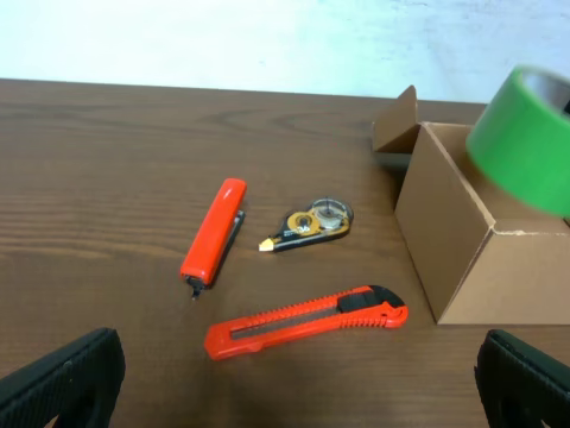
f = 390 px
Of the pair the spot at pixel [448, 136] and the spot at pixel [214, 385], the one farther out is the spot at pixel [448, 136].
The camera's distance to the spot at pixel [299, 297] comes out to 29.7 centimetres.
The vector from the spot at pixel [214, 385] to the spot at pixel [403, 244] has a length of 20.5 centimetres.
